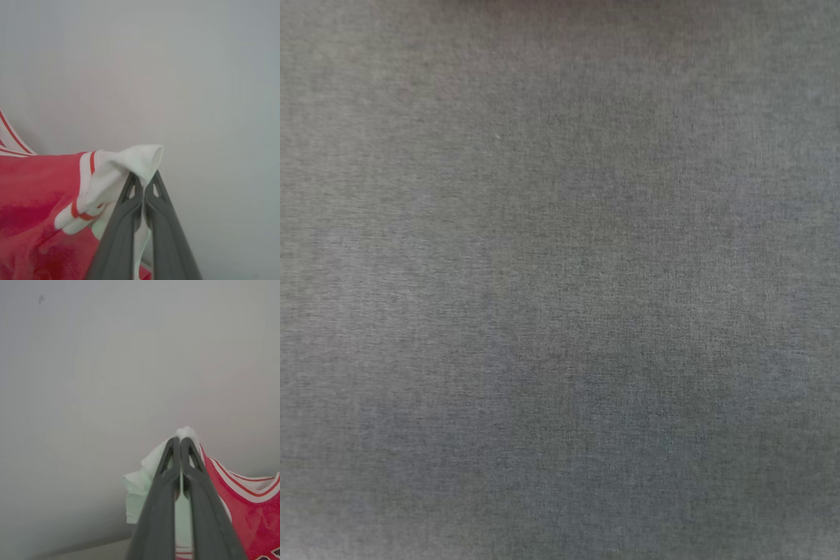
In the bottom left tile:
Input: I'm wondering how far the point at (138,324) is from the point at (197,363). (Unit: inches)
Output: Straight line: 3.4 in.
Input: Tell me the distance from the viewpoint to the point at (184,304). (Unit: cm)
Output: The camera is 22.3 cm from the point at (184,304).
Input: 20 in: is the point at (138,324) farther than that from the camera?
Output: No.
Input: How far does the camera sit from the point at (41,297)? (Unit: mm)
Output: It's 230 mm away.
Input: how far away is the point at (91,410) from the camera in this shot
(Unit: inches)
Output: The camera is 11.3 in from the point at (91,410).
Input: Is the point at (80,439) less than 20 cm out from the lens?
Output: No.
